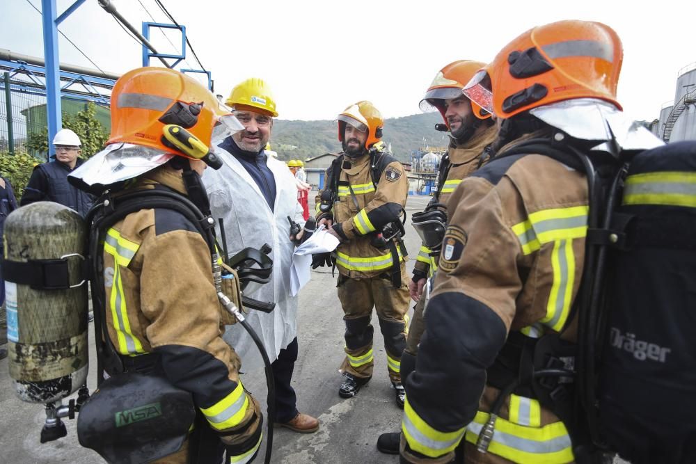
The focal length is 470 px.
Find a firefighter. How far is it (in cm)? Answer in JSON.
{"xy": [452, 171], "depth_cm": 228.7}
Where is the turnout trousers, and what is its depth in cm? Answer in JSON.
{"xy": [363, 328], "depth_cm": 272.7}
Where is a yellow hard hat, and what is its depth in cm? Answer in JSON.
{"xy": [252, 97], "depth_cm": 214.9}
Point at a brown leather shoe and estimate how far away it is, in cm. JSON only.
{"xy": [301, 424], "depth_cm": 229.1}
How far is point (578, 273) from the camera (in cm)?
116.2
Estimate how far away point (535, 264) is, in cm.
114.8
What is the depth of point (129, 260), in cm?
128.9
